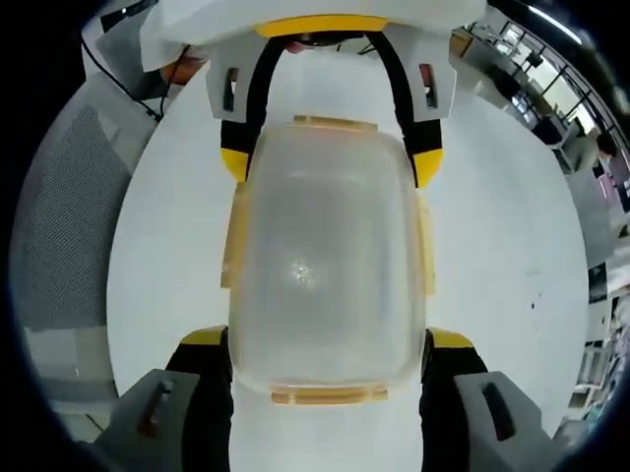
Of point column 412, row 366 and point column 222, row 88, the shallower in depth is point column 222, row 88.
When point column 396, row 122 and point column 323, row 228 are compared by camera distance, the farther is point column 396, row 122.
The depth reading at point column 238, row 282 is 114mm.
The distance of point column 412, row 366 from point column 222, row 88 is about 198mm.
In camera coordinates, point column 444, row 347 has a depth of 77mm.
